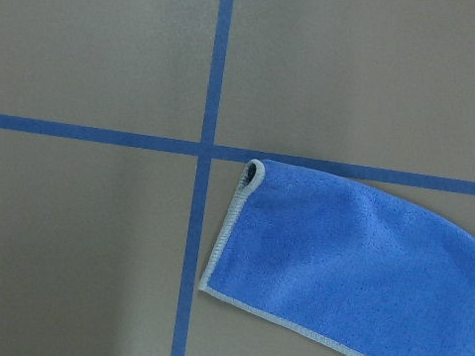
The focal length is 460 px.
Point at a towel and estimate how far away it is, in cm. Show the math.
Position in the image: (340, 261)
Edge pixels: (342, 352), (415, 205)
Span in pixels = √((415 - 342)² + (352 - 205)²) = 164 px
Real span ≈ 12.2 cm
Distance from the camera = focal length · real span / span in pixels = 460 · 12.2 / 164 = 34.2 cm
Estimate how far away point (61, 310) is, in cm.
32.9
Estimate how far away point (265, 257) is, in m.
0.339
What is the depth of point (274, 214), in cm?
33.7
